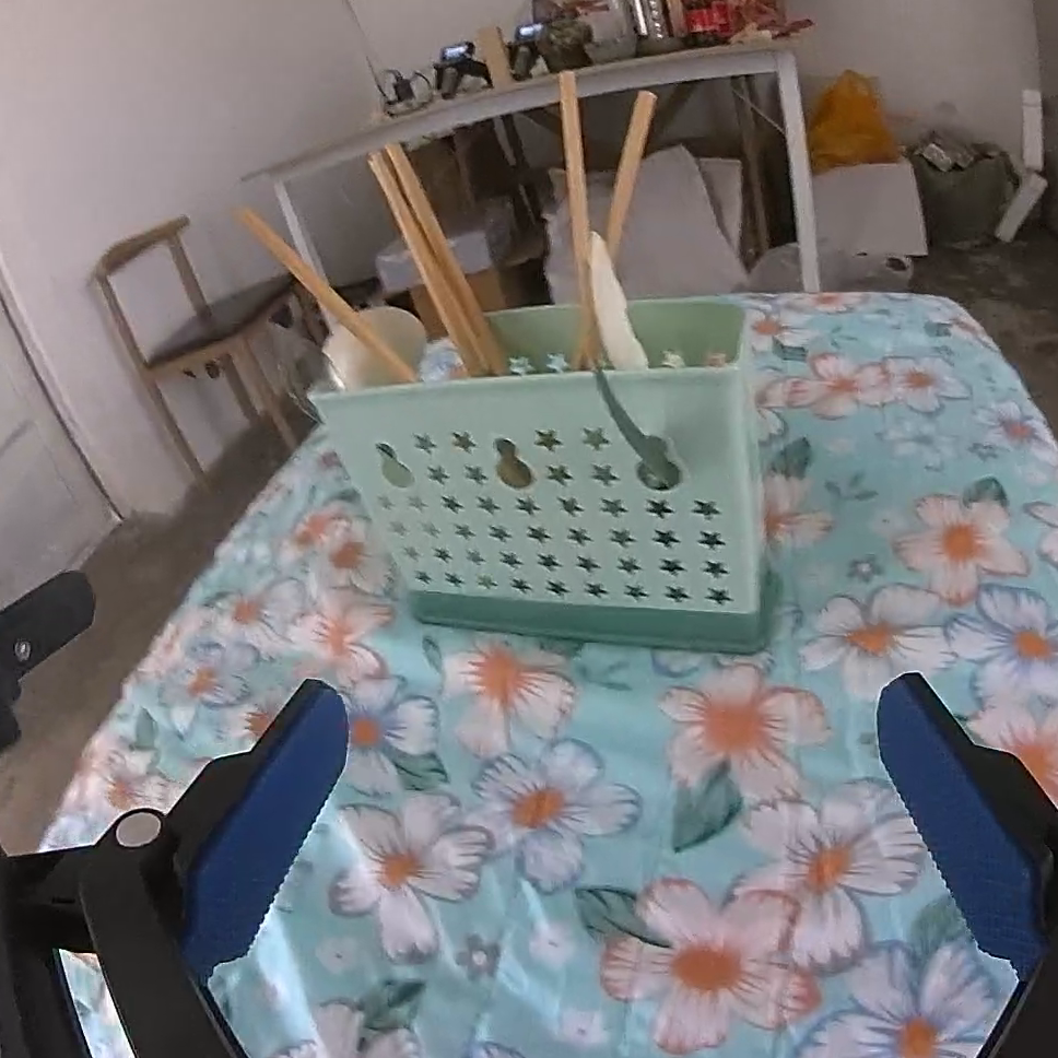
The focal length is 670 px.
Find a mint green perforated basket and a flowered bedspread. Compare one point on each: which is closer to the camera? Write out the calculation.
Mint green perforated basket: at (529, 503), depth ~ 26.6 cm
Flowered bedspread: at (613, 923), depth ~ 19.5 cm
Comparison: 19.5 < 26.6
Closer to the camera: flowered bedspread
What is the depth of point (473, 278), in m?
1.450
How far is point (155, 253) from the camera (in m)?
1.400
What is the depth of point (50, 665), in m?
1.109
